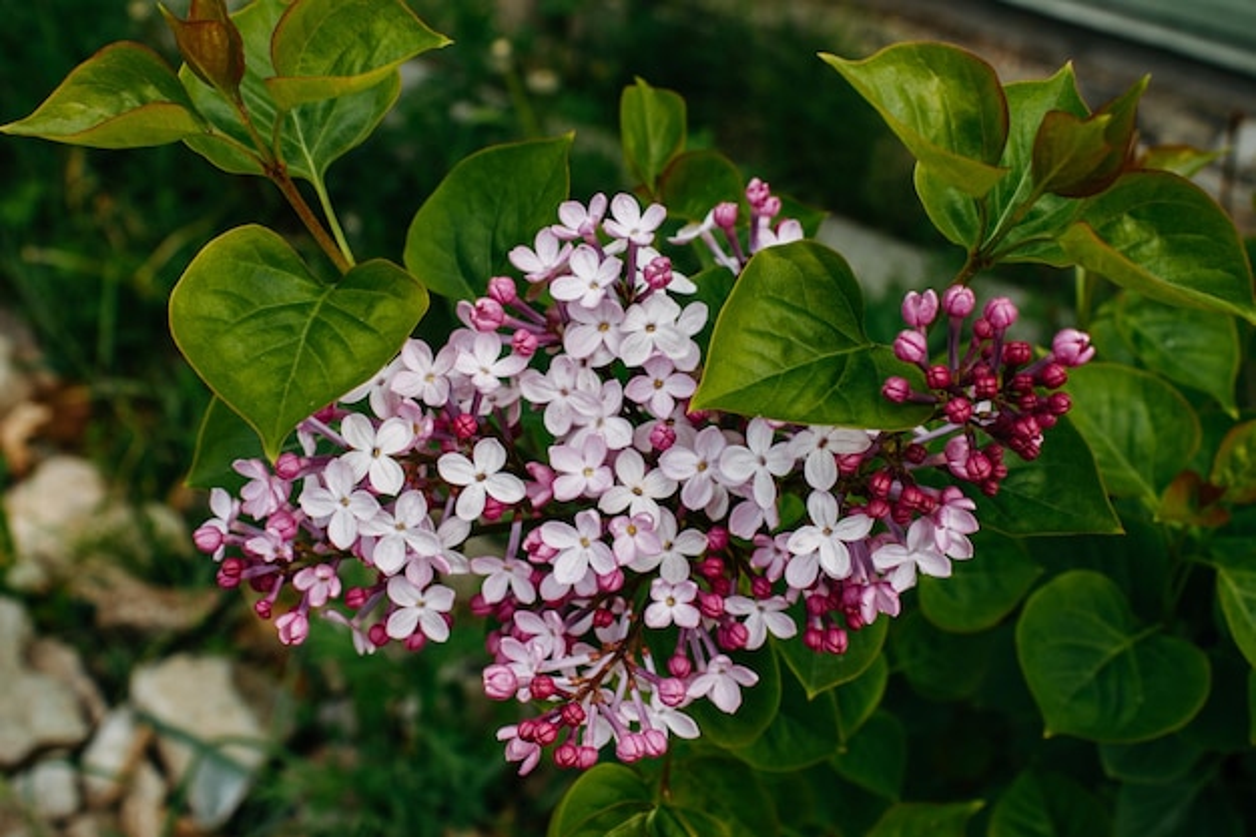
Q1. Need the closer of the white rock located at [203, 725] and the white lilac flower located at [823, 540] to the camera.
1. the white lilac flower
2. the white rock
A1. 1

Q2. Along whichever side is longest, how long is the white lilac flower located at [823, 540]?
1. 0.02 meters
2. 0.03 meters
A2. 1

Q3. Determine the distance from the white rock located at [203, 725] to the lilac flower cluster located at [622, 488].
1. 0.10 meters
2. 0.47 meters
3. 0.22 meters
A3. 2

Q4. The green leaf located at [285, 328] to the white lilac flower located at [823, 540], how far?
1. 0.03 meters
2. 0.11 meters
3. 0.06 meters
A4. 2

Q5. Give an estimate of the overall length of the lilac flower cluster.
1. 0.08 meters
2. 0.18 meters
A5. 2

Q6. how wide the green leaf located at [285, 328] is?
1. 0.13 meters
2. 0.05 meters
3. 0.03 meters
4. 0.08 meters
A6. 2

